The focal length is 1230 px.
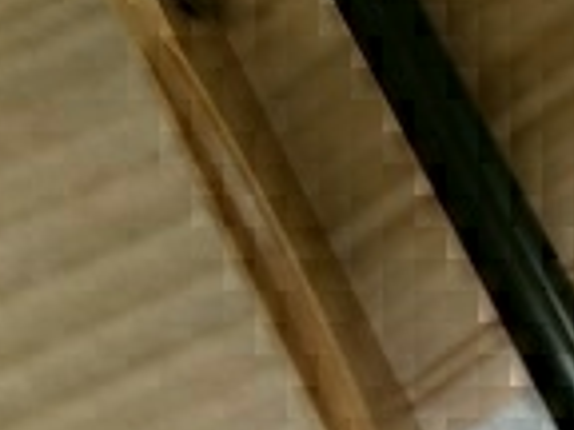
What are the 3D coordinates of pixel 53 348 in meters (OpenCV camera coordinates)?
(-0.074, 0.043, 0.406)

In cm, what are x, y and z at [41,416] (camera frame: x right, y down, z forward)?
(-7.7, 6.4, 40.5)

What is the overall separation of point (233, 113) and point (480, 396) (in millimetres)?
121

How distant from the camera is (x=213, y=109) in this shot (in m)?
0.319

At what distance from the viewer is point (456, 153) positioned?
32.6cm

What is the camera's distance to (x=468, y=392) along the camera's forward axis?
384mm

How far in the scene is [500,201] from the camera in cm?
32.3

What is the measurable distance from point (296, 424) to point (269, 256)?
0.096 meters

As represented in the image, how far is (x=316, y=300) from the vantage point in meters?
0.320

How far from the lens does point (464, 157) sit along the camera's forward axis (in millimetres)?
325

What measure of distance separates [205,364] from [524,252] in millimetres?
122

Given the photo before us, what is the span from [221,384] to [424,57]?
12.9 centimetres

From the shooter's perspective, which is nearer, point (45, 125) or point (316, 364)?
point (316, 364)

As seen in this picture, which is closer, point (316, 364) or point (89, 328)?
point (316, 364)

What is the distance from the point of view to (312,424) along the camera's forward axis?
0.982 ft

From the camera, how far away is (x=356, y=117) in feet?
1.303

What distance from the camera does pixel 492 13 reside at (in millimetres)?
394

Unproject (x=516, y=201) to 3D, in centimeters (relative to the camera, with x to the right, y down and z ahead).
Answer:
(6.1, -0.4, 32.4)

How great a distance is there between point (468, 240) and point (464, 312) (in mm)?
66

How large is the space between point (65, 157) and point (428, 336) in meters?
0.132

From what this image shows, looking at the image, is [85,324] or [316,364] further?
[85,324]
